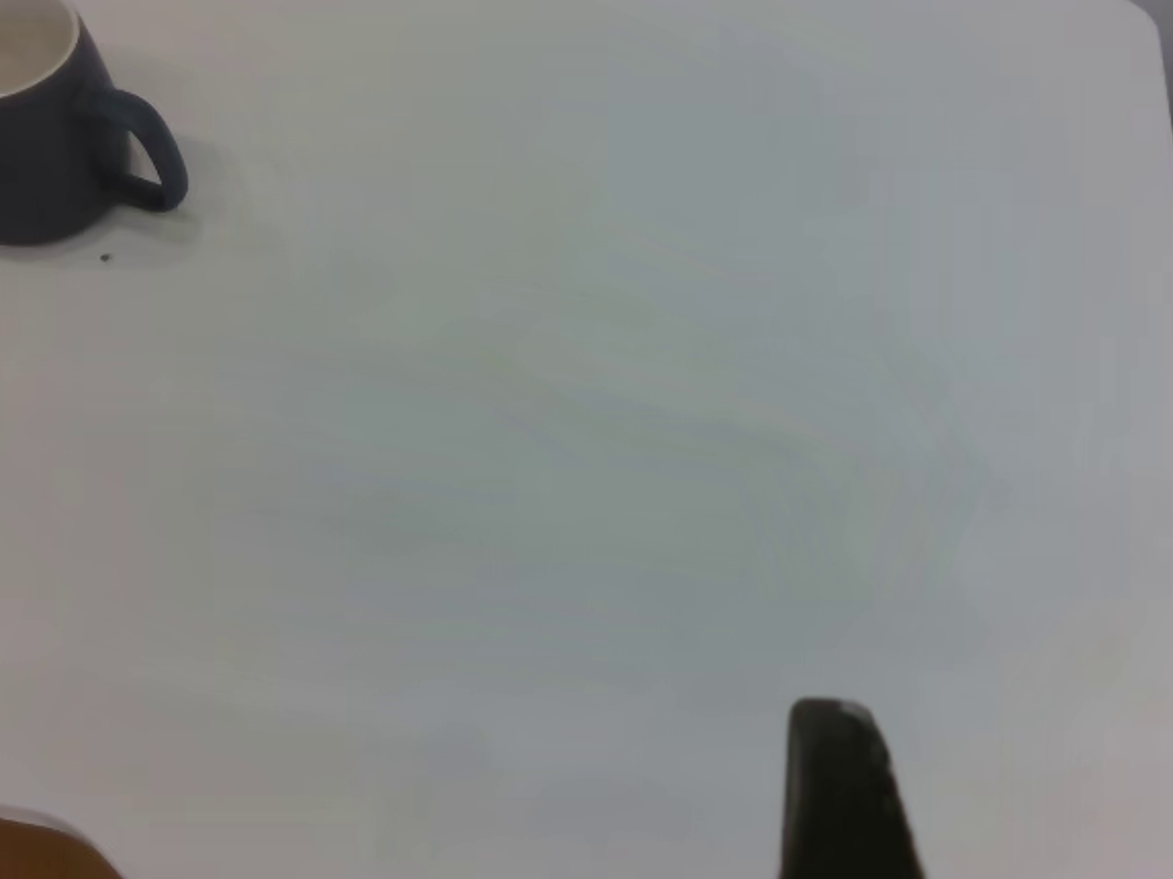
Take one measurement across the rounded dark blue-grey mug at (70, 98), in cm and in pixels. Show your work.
Actual span ≈ 9.9 cm
Edges: (70, 7), (70, 236)
Span in the image = 236 − 7 = 229 px
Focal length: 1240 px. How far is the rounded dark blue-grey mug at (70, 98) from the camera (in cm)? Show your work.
Distance from the camera = focal length × actual span ÷ span in the image = 1240 × 9.9 ÷ 229 = 53.6 cm
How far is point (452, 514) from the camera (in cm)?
52.1
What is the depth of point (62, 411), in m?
0.53
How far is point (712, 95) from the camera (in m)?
0.66
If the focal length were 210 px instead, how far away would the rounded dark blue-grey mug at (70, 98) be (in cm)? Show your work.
Distance from the camera = focal length × actual span ÷ span in the image = 210 × 9.9 ÷ 229 = 9.1 cm
